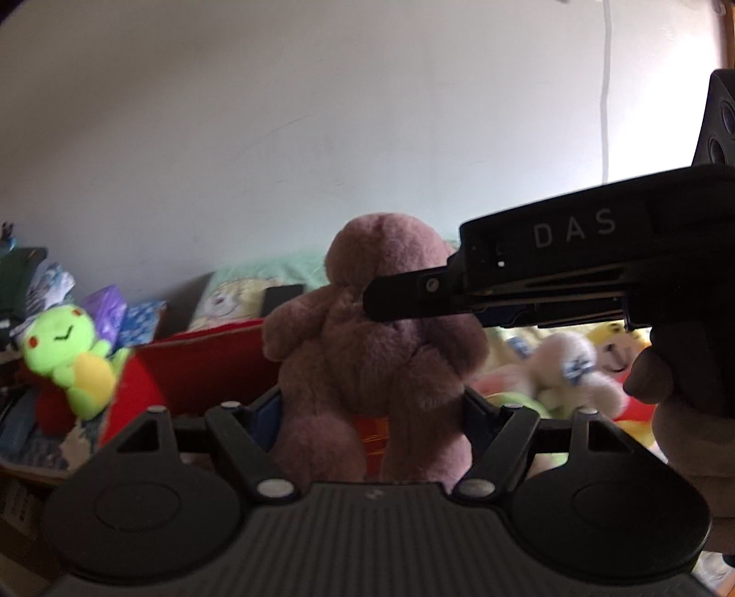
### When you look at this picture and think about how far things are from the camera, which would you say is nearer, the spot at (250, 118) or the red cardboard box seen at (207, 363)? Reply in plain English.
Of the two, the spot at (250, 118) and the red cardboard box seen at (207, 363), the one nearest the camera is the red cardboard box seen at (207, 363).

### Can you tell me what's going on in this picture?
A black gripper holds up a fuzzy plush toy in front of a plain wall, with a red box and other colourful soft toys behind it and a hand holding another black device at the right.

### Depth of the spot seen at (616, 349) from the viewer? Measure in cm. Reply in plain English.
The spot seen at (616, 349) is at a depth of 30 cm.

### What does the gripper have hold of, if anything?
It is holding a fuzzy mauve plush toy.

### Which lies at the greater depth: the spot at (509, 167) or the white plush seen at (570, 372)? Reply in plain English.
Out of the spot at (509, 167) and the white plush seen at (570, 372), the one further from the camera is the spot at (509, 167).

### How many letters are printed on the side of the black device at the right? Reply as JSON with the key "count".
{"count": 3}

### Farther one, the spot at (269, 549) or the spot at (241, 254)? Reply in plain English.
Out of the spot at (269, 549) and the spot at (241, 254), the one further from the camera is the spot at (241, 254).

